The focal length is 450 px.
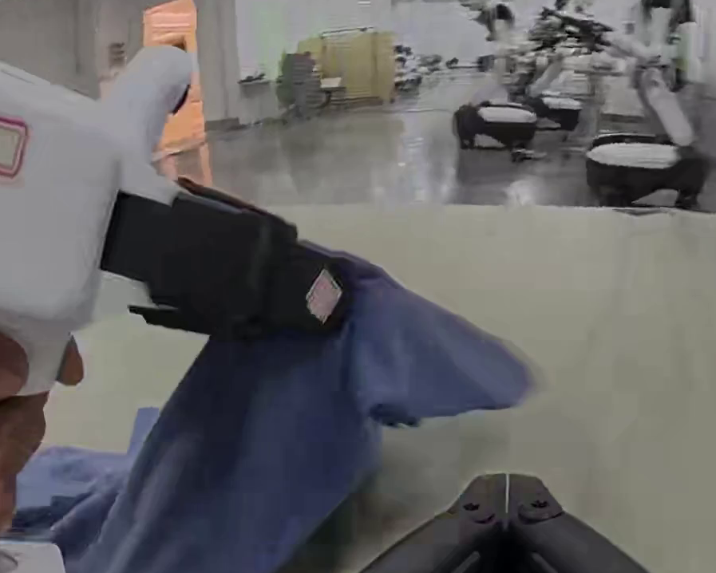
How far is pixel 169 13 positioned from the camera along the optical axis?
6455 mm

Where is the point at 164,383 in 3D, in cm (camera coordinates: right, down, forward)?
(-25.5, 11.9, 55.8)

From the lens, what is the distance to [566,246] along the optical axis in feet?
2.449

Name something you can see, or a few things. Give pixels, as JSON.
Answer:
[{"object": "blue shirt", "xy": [274, 420]}]

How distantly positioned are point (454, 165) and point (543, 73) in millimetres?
1996

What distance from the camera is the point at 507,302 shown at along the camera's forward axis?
60.5 cm

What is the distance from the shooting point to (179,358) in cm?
60.4

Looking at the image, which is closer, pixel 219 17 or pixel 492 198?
pixel 492 198

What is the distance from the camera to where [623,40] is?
1710mm

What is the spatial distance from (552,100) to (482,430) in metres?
4.695

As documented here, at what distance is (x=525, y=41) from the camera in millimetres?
3105

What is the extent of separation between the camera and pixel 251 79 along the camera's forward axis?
22.096ft

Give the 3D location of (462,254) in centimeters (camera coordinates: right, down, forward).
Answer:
(18.0, -5.7, 77.4)

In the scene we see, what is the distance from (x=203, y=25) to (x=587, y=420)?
309.98 inches

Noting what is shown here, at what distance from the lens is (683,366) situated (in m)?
0.410

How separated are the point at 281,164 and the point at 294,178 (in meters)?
0.678

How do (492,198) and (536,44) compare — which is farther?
(536,44)
